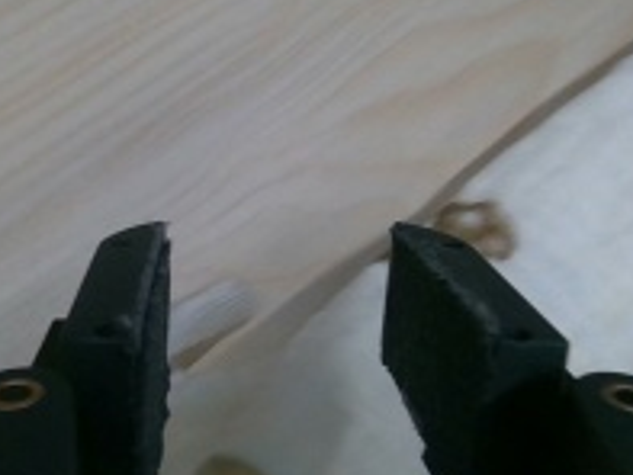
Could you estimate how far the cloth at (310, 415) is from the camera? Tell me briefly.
The cloth at (310, 415) sits 14.3 cm from the camera.

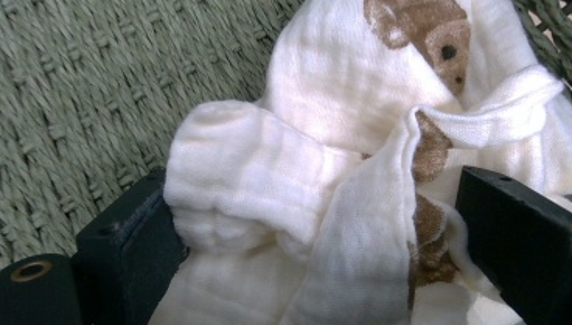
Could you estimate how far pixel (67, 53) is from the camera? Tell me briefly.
Pixel (67, 53) sits 13.1 cm from the camera.

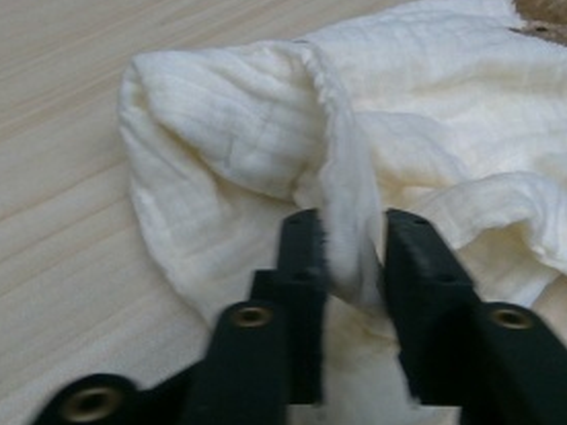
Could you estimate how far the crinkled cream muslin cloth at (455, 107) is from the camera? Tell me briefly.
The crinkled cream muslin cloth at (455, 107) sits 16.6 cm from the camera.

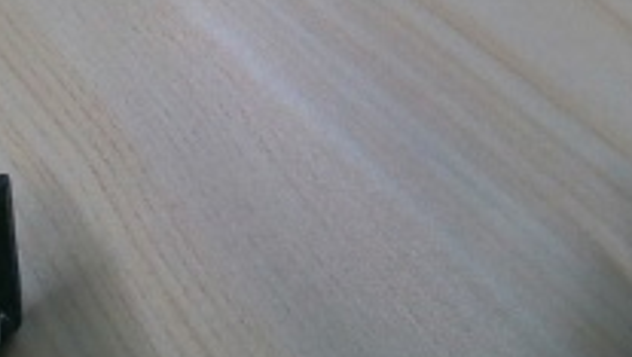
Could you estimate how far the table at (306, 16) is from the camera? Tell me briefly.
The table at (306, 16) sits 12.3 cm from the camera.

